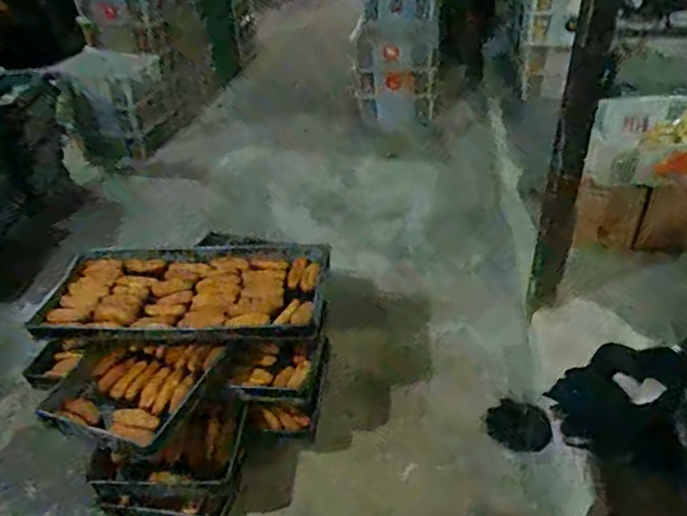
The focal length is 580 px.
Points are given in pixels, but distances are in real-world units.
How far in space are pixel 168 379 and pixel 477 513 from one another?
34.01 inches

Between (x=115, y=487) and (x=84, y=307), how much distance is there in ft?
1.673

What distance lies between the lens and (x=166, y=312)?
157.7 cm

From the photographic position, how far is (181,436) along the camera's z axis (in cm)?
145.3

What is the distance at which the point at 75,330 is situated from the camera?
5.164 ft

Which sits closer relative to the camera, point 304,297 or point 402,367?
point 304,297

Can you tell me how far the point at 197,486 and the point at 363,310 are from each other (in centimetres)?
83.8

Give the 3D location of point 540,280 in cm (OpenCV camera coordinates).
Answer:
(68.8, 7.7, 201.4)

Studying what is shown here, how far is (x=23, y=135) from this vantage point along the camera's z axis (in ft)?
6.982

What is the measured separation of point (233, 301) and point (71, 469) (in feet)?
2.119

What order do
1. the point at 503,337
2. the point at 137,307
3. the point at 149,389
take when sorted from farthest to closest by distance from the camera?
the point at 503,337
the point at 137,307
the point at 149,389

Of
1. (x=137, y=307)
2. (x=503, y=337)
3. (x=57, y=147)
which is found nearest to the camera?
(x=137, y=307)

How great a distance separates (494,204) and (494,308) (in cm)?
66.0

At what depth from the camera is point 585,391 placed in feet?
2.660

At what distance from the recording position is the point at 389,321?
2.086 metres

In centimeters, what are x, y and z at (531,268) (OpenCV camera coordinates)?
(66.2, 3.7, 203.2)

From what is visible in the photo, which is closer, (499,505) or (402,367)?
(499,505)

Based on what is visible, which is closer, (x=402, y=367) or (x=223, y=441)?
(x=223, y=441)

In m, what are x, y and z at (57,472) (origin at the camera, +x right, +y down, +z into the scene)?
(-0.802, 0.602, 1.613)

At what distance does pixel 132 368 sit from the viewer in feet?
4.952

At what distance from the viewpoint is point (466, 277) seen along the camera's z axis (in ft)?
6.977

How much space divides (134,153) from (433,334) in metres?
1.534

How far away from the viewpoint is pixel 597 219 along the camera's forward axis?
2.068 meters
